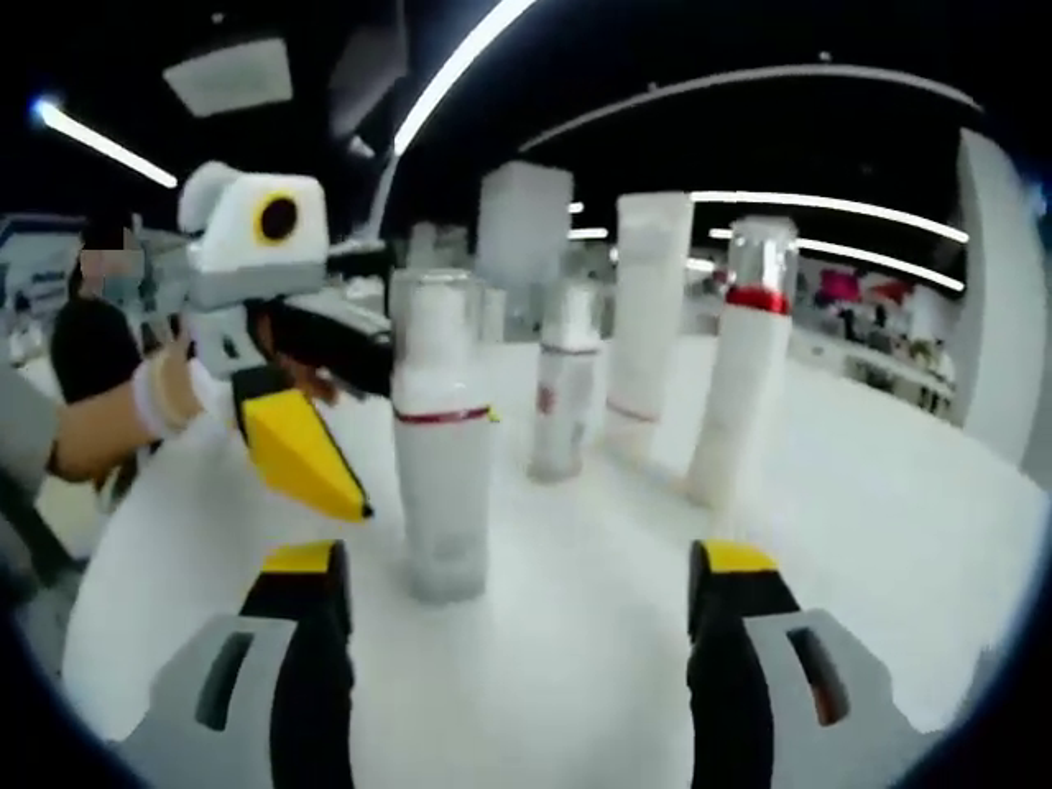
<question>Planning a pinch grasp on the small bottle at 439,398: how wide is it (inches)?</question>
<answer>Roughly 1.2 inches.</answer>
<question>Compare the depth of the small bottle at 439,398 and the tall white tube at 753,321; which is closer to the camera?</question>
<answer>The small bottle is closest.</answer>
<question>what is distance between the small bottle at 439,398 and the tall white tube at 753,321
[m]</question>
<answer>Around 0.157 metres, point to point.</answer>
